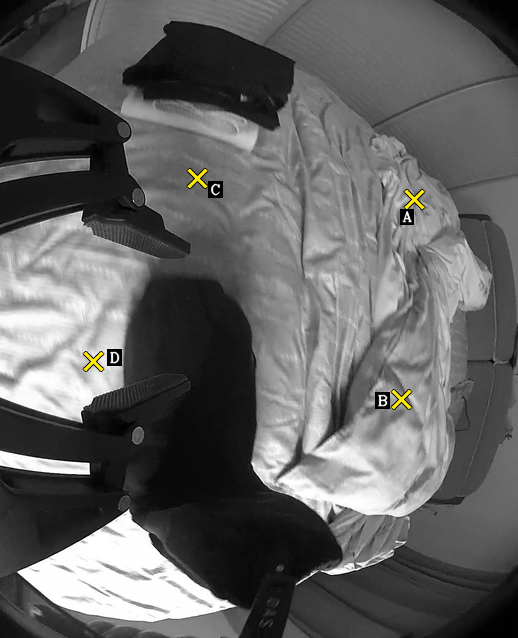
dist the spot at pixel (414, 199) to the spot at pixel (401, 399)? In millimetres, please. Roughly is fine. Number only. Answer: 638
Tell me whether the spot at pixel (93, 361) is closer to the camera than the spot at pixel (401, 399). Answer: yes
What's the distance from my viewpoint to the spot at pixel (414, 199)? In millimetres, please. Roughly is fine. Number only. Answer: 587
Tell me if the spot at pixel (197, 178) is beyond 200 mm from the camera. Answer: yes
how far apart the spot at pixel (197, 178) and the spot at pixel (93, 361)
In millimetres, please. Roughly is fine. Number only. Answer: 292
